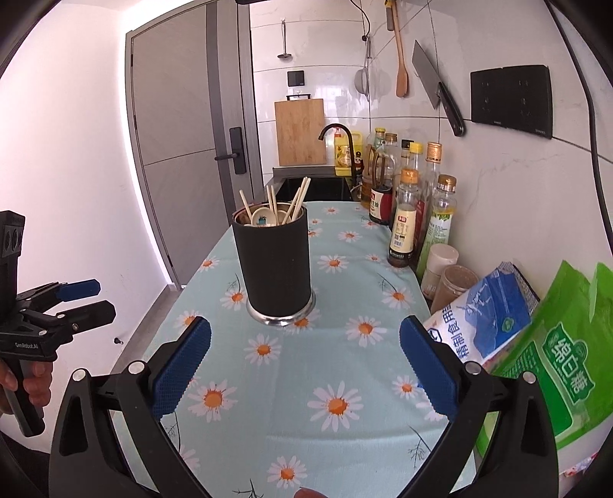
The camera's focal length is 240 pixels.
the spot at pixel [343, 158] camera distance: 1122 mm.
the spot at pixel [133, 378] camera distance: 56 mm.
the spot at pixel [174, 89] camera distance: 999 mm.
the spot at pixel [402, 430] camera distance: 195 mm.
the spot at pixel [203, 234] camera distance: 1529 mm.
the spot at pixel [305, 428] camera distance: 214 mm.
